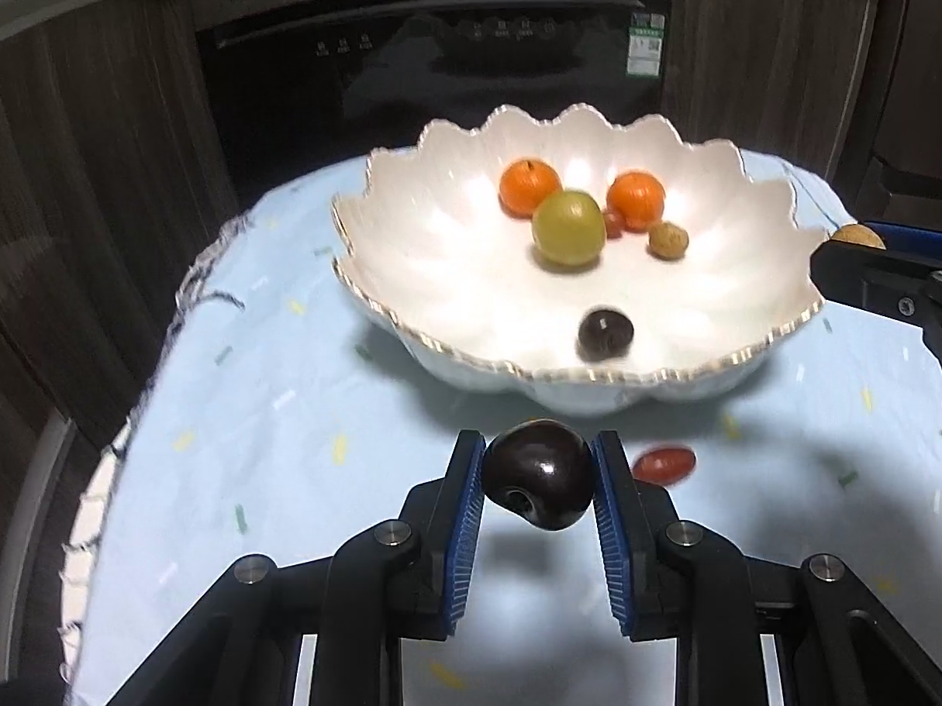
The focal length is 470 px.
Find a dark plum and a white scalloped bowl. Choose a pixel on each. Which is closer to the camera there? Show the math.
Dark plum: pixel (536, 469), depth: about 10.5 cm
White scalloped bowl: pixel (436, 266), depth: about 29.7 cm
Compare the depths: 10.5 < 29.7
Closer: dark plum
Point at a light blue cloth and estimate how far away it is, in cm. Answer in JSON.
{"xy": [291, 424], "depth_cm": 21.6}
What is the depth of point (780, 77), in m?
0.53
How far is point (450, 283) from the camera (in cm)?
29.0
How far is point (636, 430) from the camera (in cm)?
22.3
